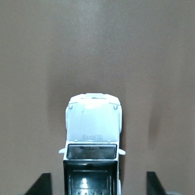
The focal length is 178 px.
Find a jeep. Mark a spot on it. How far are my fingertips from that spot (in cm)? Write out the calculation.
Where the fingertips would meet: at (99, 177), depth ≈ 16.4 cm
Jeep: at (92, 155), depth ≈ 14.1 cm
Forward = object depth - fingertip depth = 14.1 - 16.4 = -2.3 cm
Right of the fingertips ≈ -0.4 cm
Down from the fingertips ≈ -2.7 cm
Straight-line distance = √(forward² + right² + down²) = √((-2.3)² + (-0.4)² + (-2.7)²) = 3.6 cm
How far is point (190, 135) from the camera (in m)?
0.184
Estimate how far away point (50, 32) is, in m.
0.171
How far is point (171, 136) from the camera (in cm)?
18.4
